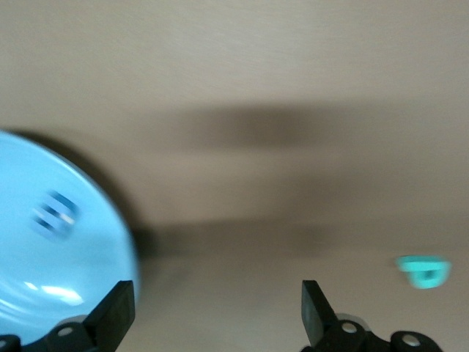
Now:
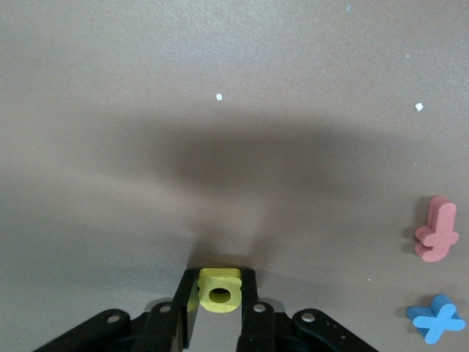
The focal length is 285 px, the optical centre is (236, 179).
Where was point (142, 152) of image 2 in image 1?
[362, 302]
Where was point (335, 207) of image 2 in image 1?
out of view
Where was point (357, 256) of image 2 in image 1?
out of view
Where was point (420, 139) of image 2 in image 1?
out of view
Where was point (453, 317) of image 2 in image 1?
out of view
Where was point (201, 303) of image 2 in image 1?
out of view
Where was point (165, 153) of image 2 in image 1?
[375, 300]
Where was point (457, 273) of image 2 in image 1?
out of view
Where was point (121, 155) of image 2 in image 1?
[350, 306]
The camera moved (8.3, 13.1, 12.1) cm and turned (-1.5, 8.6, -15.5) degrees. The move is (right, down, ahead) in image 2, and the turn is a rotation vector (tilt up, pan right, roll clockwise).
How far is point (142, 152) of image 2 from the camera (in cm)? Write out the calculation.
Match in image 1: (362, 302)
Lens distortion: small
Without the rotation = (362, 302) rotated by (1.5, -8.6, 15.5) degrees = (279, 310)
Parallax in y = 310 − 152 = 158 px
Pixels from centre = 310 − 179 = 131 px
Depth = (focal length × move down − pixels from centre × move ahead) / parallax = (285 × 13.1 − 131 × 12.1) / 158 = (3733.5 − 1585.1) / 158 = 2148.4 / 158 = 13.6 cm
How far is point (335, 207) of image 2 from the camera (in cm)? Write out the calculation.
Match in image 1: out of view, so can't triangulate
Estimated depth ≈ 14.2 cm
